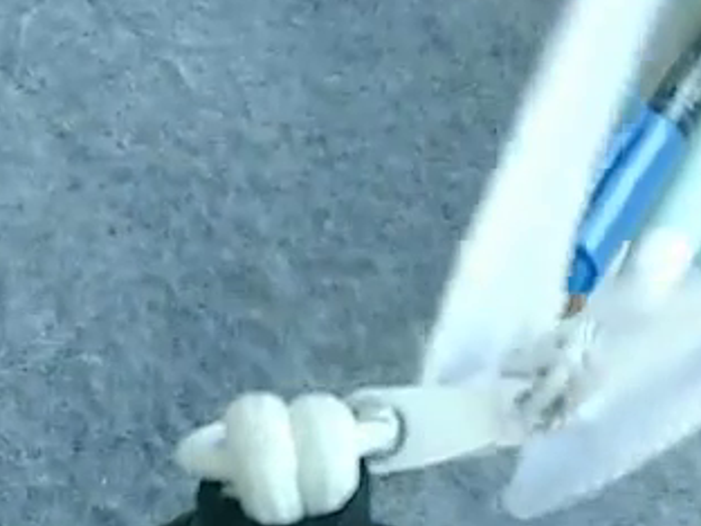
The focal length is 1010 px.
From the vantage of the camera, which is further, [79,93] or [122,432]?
[79,93]

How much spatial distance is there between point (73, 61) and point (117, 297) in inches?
3.25

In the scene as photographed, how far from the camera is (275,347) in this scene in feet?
0.878

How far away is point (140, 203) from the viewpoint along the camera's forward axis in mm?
284

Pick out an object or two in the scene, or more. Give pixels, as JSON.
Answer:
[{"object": "blue pen", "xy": [643, 171]}]

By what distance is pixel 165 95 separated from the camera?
30.8 cm

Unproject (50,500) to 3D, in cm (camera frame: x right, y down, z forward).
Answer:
(-7.0, 5.5, 23.2)

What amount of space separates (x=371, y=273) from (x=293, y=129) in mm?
55

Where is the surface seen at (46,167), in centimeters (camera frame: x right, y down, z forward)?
(-8.4, -2.6, 28.3)

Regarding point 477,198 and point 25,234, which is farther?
point 477,198

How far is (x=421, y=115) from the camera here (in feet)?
1.078

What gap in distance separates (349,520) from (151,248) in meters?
0.184

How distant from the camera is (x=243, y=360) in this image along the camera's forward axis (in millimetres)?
263

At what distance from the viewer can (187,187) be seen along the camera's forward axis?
29.1 cm

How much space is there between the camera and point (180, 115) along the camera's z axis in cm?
30.5

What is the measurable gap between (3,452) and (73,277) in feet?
0.169

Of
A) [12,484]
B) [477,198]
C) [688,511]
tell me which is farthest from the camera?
[477,198]

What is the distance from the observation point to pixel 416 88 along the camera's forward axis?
33.5cm
